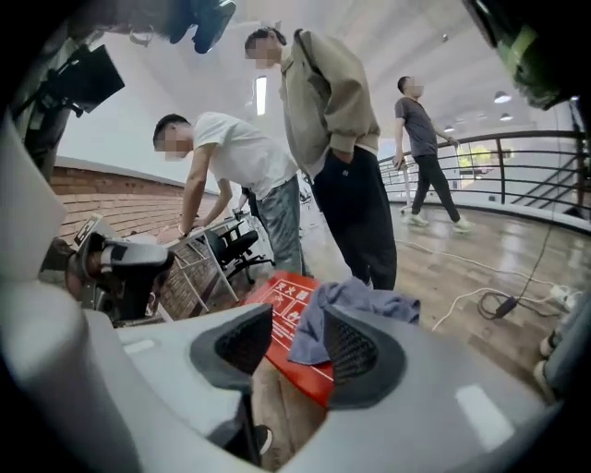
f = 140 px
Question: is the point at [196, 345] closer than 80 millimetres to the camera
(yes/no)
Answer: Yes

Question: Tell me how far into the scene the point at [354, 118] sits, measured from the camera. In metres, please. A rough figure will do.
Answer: 0.31 metres

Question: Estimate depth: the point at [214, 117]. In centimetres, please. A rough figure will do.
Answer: 51 centimetres

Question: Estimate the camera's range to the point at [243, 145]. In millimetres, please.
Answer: 628 millimetres

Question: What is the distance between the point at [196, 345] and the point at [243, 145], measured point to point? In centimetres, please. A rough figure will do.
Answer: 81 centimetres

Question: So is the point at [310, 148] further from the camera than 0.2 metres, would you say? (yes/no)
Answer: Yes

